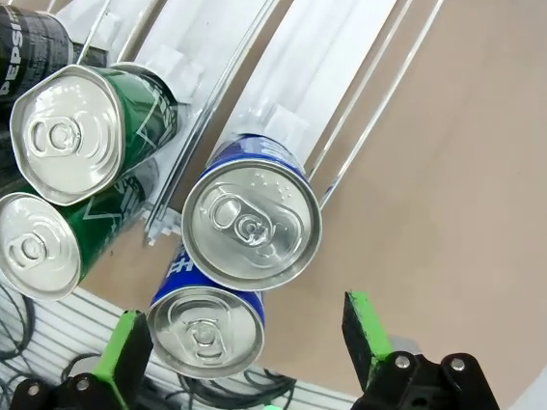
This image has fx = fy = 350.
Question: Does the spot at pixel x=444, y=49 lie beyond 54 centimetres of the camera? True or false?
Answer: false

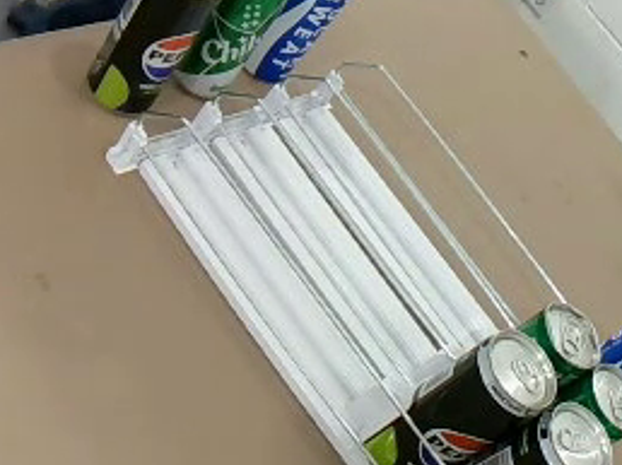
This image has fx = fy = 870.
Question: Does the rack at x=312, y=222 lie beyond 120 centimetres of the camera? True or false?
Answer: false

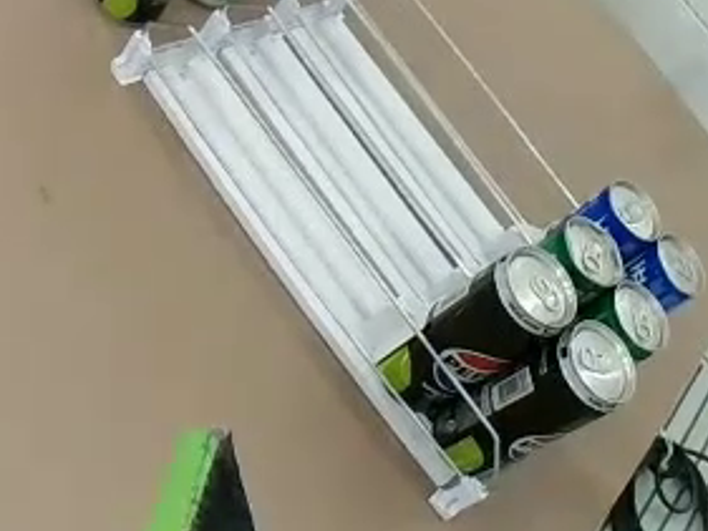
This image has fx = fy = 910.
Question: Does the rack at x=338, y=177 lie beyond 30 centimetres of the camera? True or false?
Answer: true

